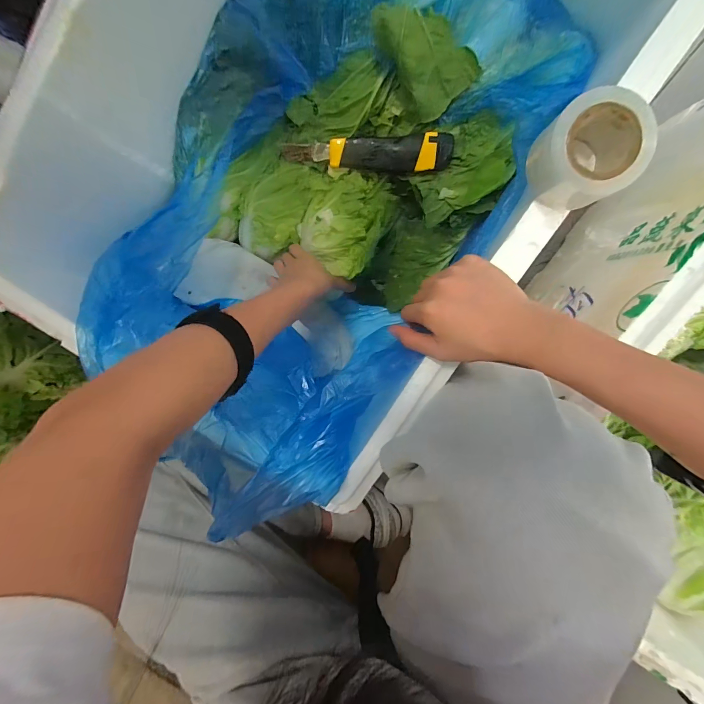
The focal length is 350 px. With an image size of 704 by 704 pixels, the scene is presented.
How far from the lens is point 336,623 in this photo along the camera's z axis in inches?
15.21

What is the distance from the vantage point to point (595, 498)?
13.8 centimetres

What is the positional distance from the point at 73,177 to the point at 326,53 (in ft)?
0.94

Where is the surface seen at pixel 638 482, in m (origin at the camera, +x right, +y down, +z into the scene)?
(0.118, 0.054, 0.142)

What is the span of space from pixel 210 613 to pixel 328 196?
48.8cm

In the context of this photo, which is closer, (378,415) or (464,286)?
(464,286)

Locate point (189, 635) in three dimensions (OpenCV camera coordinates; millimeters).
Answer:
(-162, 283, 345)

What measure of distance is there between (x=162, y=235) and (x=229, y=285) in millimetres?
112

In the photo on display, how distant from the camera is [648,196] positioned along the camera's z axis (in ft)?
1.30

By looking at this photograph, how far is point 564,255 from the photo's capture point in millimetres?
505

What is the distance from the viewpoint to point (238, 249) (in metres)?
0.50

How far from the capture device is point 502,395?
19.6cm

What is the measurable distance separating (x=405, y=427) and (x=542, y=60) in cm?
40.6

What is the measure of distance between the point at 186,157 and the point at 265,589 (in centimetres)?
52.8

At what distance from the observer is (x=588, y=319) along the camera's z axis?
34.4 centimetres

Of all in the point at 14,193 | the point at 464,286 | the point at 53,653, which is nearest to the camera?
the point at 53,653

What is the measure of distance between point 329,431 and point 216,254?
0.34 meters

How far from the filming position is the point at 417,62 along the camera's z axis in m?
0.36

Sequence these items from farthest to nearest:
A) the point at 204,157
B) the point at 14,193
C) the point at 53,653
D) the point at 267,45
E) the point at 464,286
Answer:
the point at 204,157 → the point at 267,45 → the point at 14,193 → the point at 464,286 → the point at 53,653

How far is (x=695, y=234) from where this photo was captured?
0.29m

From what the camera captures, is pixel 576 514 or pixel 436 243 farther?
pixel 436 243

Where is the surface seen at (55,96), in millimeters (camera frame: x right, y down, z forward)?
(-254, -218, 296)
